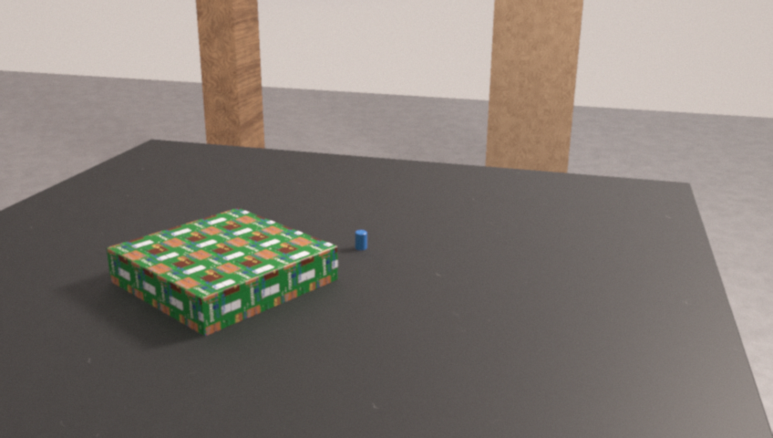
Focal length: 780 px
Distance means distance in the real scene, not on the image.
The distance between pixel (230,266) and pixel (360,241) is 0.23 m.
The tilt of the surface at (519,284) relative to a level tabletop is 0°.
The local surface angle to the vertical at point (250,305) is 0°.
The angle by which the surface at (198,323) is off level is 90°.
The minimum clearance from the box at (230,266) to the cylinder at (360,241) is 0.09 m.
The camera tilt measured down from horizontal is 21°.
